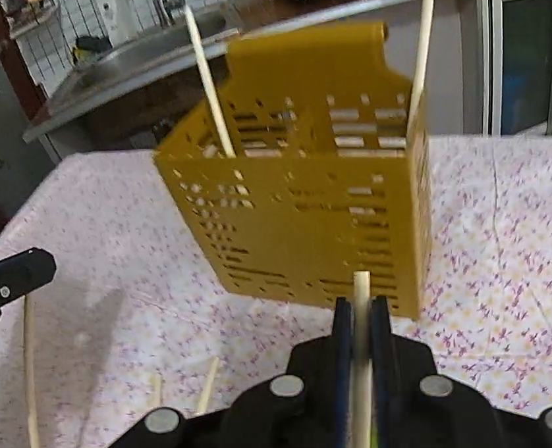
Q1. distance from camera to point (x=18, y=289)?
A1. 0.177 meters.

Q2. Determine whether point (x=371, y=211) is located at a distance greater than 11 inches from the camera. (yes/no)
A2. no

